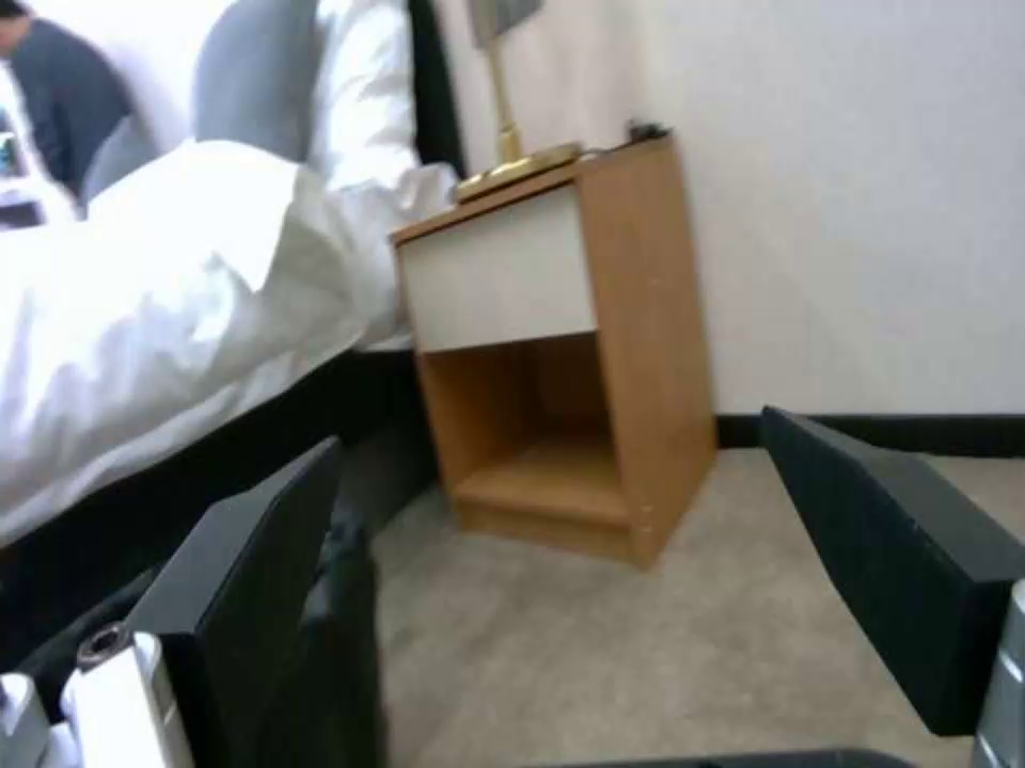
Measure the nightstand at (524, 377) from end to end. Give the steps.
Physical size ≈ 49.6 cm
Edge pixels: (424, 396), (705, 343)
Apparent size = √((705 - 424)² + (396 - 343)²) = 286 px
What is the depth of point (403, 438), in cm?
116.5
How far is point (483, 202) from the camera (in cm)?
74.7
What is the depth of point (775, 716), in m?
0.51
